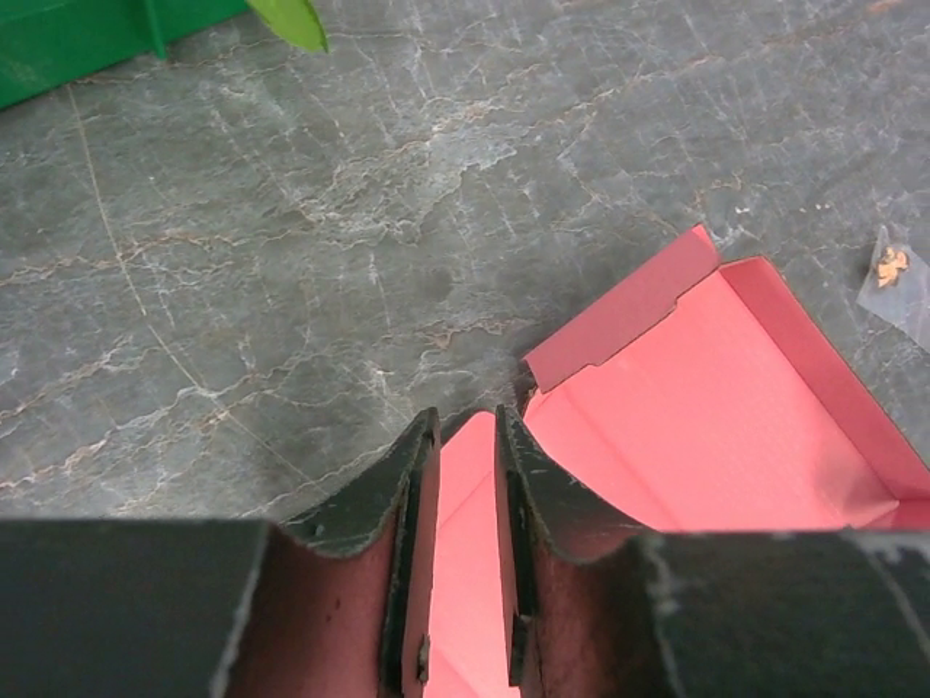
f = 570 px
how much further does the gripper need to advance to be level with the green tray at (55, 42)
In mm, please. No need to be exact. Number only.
95
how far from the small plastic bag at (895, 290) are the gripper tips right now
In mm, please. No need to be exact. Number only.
307
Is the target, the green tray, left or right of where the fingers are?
left
